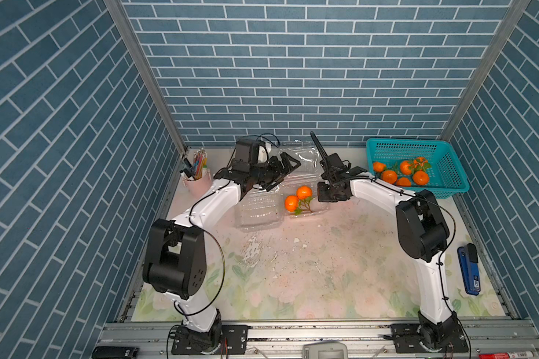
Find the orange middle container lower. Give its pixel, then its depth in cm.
(421, 160), 110.3 cm
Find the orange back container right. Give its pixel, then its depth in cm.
(420, 177), 107.6 cm
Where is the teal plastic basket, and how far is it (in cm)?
(446, 179), 108.4 cm
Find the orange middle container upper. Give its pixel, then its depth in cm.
(405, 165), 109.8 cm
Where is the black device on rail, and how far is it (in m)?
(128, 352), 0.704 m
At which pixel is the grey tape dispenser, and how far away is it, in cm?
(319, 355), 70.5 cm
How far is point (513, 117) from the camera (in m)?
0.842
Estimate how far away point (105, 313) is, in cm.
77.9
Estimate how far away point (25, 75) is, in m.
0.549
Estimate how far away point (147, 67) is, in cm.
95.4
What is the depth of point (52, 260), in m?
0.610
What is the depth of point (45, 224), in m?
0.591
